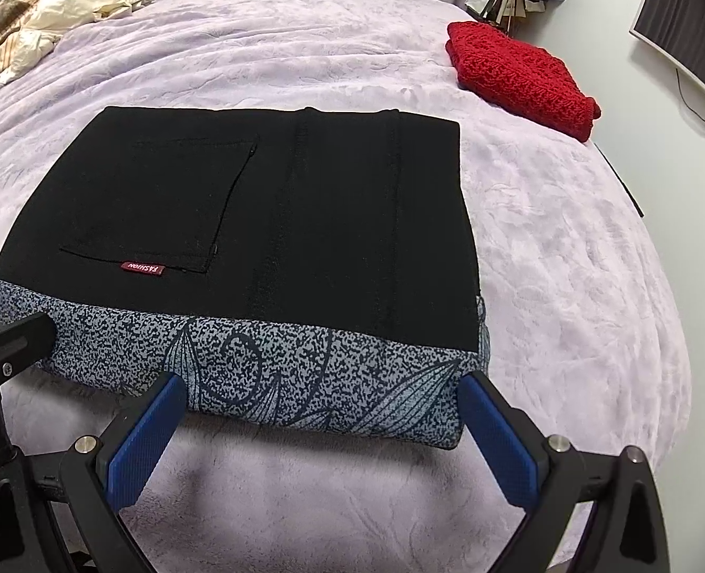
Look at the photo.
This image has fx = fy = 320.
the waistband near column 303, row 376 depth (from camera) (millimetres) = 112
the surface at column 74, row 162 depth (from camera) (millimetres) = 147
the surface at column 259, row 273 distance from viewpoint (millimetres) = 131
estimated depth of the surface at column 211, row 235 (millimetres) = 137
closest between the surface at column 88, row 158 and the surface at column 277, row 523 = surface at column 277, row 523
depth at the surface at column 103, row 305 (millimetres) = 107
